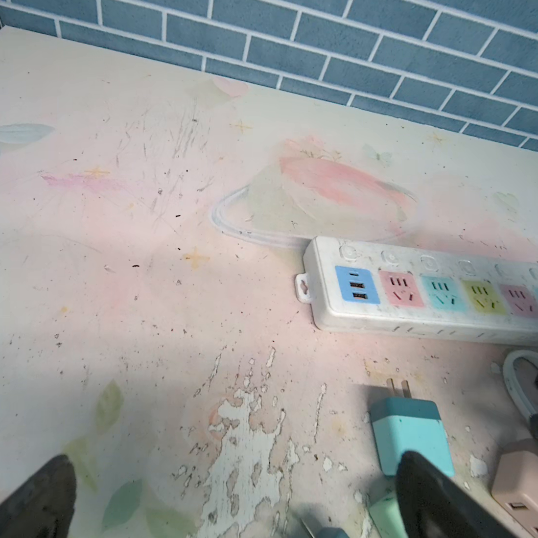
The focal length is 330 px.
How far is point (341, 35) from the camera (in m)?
0.49
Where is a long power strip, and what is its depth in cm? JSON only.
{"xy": [370, 287], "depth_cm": 27.9}
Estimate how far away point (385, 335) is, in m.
0.29
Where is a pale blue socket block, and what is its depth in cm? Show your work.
Location: (407, 419)
Edges: (376, 446), (445, 432)
Size in pixels = √((445 - 376)² + (446 - 432)²) = 70 px
Real size ≈ 4.7 cm
Depth = focal length × real size / size in pixels = 330 × 4.7 / 70 = 22.2 cm
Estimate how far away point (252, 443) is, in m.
0.22
